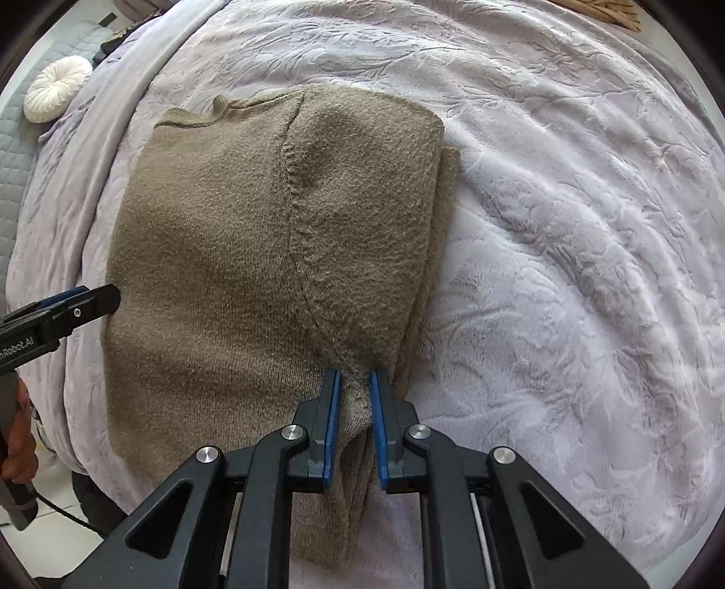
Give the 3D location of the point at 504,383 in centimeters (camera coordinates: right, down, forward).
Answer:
(6.8, 3.4, 11.3)

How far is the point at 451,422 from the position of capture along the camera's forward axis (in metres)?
0.12

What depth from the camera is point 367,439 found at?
0.10 meters

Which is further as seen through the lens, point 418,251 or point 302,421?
point 418,251

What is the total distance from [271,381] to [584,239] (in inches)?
6.90

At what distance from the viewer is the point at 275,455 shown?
0.07 metres

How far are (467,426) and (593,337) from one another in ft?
0.27

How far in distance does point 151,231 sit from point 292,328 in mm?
100

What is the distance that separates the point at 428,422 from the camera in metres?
0.12

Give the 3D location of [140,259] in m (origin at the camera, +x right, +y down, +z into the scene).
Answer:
(-0.120, -0.028, 0.119)

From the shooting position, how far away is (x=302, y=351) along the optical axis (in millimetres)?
109

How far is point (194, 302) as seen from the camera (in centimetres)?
11.6

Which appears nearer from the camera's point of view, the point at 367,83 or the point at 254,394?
the point at 254,394

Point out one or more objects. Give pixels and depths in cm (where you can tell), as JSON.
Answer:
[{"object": "sweater", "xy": [217, 253], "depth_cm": 11.3}, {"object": "round white cushion", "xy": [56, 92]}]

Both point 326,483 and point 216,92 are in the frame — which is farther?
point 216,92

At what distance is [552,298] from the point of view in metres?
0.12

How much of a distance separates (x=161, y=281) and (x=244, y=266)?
5.4cm

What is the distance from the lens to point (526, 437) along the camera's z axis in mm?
105
